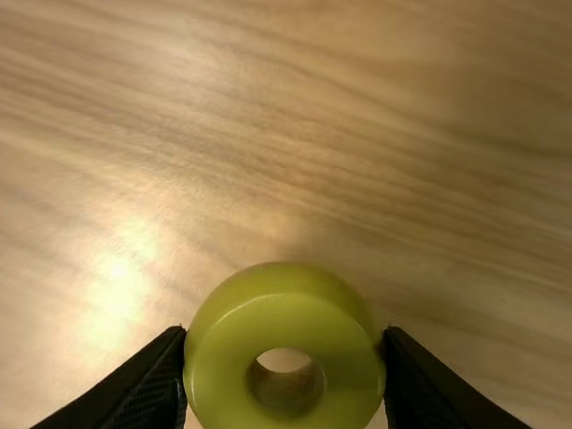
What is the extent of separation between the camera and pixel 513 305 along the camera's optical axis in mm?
143

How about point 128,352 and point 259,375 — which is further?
point 128,352

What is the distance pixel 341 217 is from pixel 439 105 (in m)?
0.06

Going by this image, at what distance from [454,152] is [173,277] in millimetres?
120

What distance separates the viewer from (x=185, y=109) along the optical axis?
0.14 metres

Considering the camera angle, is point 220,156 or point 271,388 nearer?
point 271,388

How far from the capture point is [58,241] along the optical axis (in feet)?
0.46

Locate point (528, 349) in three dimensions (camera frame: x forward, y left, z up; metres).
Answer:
(0.145, -0.098, -0.054)

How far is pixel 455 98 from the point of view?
138 mm

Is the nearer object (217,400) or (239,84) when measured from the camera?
(217,400)

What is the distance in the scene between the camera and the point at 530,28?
137 millimetres

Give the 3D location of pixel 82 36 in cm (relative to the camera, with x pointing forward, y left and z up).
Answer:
(13.6, 7.7, 6.8)

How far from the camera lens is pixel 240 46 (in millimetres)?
136

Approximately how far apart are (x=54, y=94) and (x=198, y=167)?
6.2cm

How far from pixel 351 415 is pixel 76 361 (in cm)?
11.9

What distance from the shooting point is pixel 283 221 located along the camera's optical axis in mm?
141

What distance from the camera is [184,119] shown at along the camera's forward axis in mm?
138

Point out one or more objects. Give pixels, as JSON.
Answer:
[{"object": "yellow ring", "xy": [291, 311]}]
